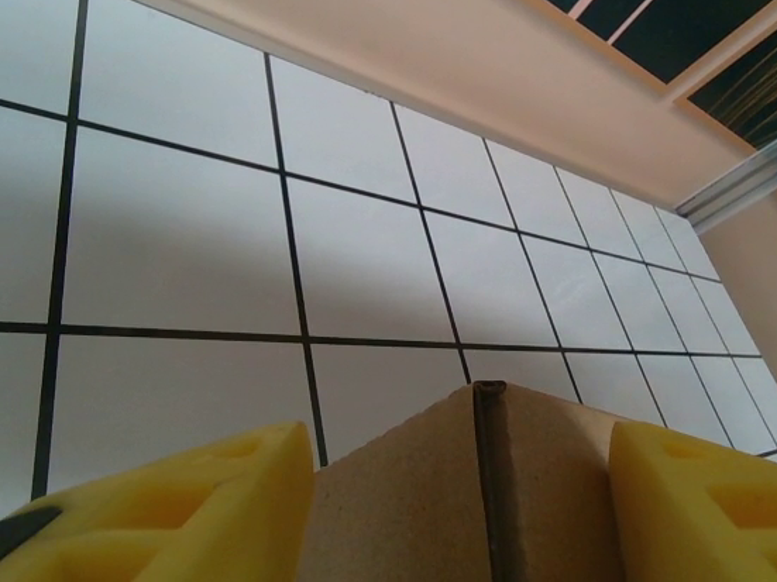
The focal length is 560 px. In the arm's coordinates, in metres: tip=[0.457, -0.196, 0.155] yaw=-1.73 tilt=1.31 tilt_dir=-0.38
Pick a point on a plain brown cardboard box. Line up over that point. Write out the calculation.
Plain brown cardboard box: at (487, 489)
Where the gripper would land: (456, 449)
Gap right in the image ~ 0.001 m
Gap up in the image ~ -0.008 m
Image right, in the arm's axes = (cos(yaw), sin(yaw)) = (cos(-1.73), sin(-1.73)) = (-0.159, -0.987)
Image up, in the arm's axes = (-sin(yaw), cos(yaw)) = (0.987, -0.159)
Move = gap right * image right + gap up * image up = 0.001 * (-0.159, -0.987) + (-0.008) * (0.987, -0.159) = (-0.008, 0.000) m
Goal = tip + move = (0.457, -0.196) + (-0.008, 0.000) = (0.449, -0.196) m
Distance to move = sqrt((-0.008)**2 + 0.000**2) = 0.008 m
Lined up before moving (within 0.02 m)? 0.008 < 0.02, so yes
